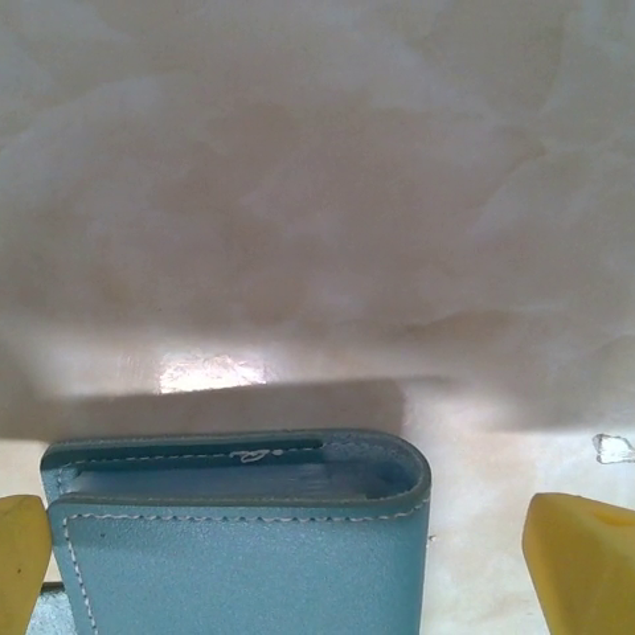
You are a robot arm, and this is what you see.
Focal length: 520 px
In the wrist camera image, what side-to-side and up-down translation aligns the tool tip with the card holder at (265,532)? Left: 4 millimetres, down: 2 millimetres.
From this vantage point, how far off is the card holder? 93 millimetres.
